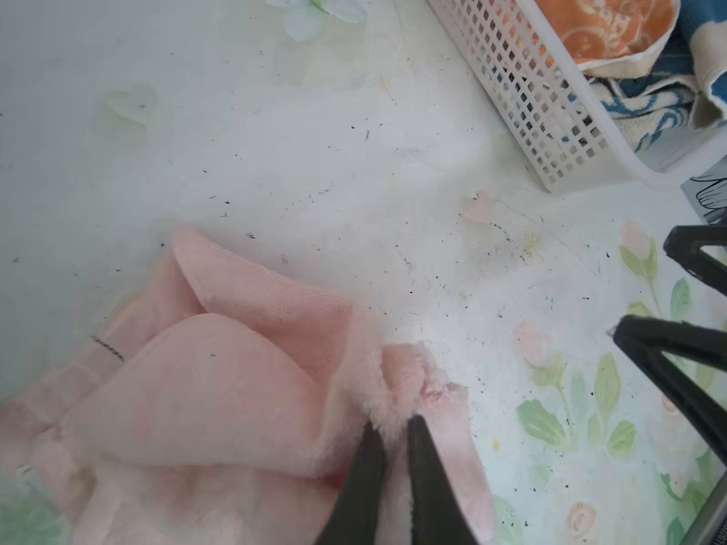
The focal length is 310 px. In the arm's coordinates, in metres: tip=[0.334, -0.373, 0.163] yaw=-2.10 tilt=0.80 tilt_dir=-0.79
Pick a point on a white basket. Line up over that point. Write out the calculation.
White basket: at (558, 120)
Where the gripper would land: (394, 439)
Error right in the image ≈ 0.164 m
Error up in the image ≈ 0.206 m
Image right, in the arm's axes = (cos(yaw), sin(yaw)) = (cos(-2.10), sin(-2.10)) = (-0.505, -0.863)
Image up, in the arm's axes = (-sin(yaw), cos(yaw)) = (0.863, -0.505)
Move = error right * image right + error up * image up = 0.164 * (-0.505, -0.863) + 0.206 * (0.863, -0.505) = (0.095, -0.246) m
Goal = tip + move = (0.334, -0.373) + (0.095, -0.246) = (0.429, -0.619) m
Length of the move = sqrt(0.095^2 + (-0.246)^2) = 0.264 m
Lined up before moving (within 0.02 m)? 0.264 >= 0.02, so no
